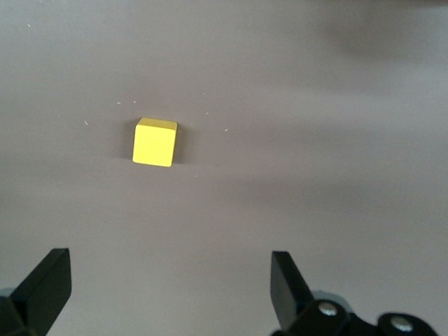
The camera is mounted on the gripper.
- planar TCP move to the yellow block: 40 millimeters left, 17 millimeters up
- fingertip plane to the yellow block: 268 millimeters
